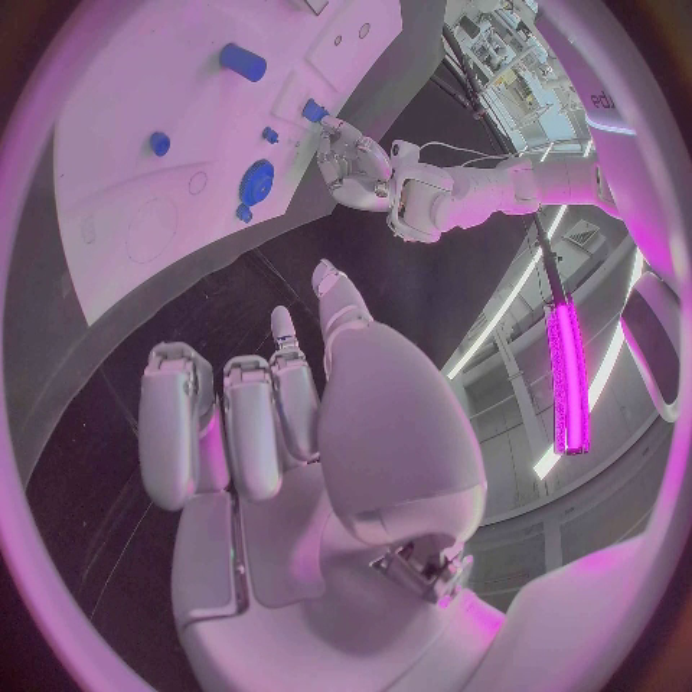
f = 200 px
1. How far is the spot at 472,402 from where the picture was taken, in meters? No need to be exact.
About 2.45 meters.
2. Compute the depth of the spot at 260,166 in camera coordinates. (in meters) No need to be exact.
About 0.21 meters.
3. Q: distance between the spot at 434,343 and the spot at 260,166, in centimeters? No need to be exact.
About 120 centimeters.
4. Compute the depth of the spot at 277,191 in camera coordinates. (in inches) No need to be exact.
About 12 inches.
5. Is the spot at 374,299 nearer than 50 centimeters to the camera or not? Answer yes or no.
No.
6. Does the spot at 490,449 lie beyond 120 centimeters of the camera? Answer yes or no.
Yes.
